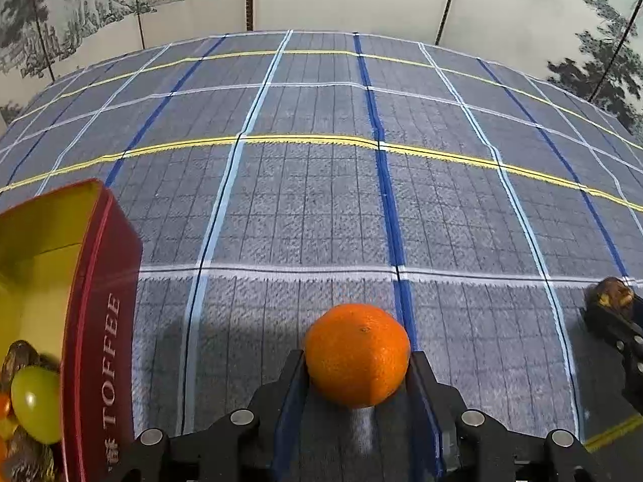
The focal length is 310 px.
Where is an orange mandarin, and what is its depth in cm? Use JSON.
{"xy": [357, 353], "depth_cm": 9.7}
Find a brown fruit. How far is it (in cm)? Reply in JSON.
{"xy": [614, 293], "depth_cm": 15.0}
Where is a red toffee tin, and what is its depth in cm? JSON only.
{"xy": [102, 330], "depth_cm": 9.7}
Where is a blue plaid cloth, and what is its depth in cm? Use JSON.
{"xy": [334, 199], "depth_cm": 18.2}
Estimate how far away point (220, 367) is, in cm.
12.5
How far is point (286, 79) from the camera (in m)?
0.26
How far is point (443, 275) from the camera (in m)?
0.16
